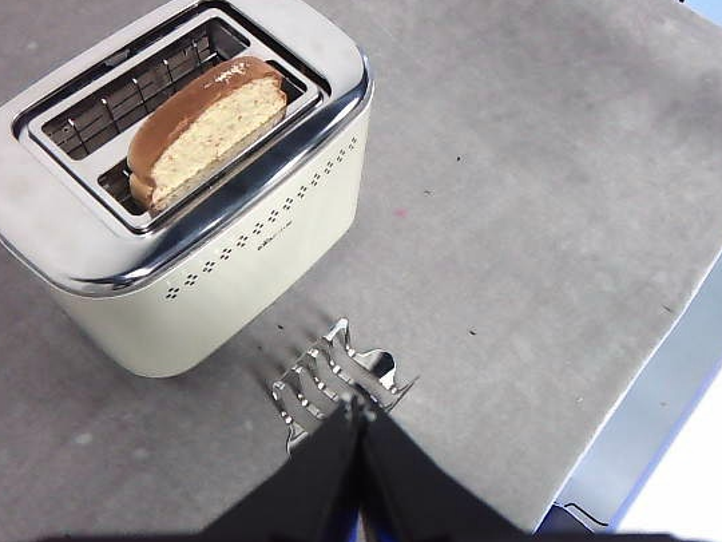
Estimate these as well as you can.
Suppose the toaster moved straight down the image without any sideways drift. Would it end up in the left half of the frame?
[1] yes [2] no
=> [1] yes
Dragging the toaster to the left in the image: toward the centre or away from the centre?
[1] toward the centre [2] away from the centre
=> [2] away from the centre
